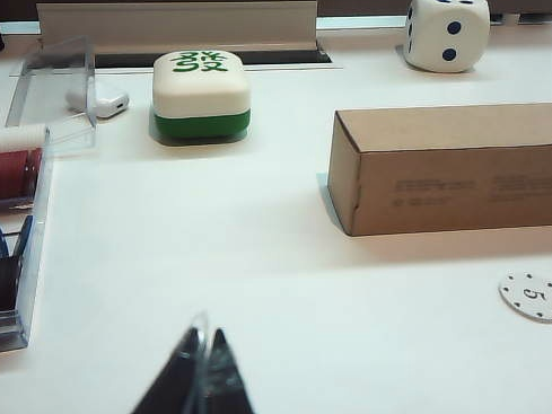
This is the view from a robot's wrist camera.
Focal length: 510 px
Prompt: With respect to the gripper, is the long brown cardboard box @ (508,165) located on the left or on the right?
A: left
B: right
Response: B

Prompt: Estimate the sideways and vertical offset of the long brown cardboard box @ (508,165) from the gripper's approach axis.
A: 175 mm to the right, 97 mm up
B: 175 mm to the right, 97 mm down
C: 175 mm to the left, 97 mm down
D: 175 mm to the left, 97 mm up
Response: B

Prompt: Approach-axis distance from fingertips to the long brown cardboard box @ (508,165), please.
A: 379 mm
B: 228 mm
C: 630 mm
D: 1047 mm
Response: B

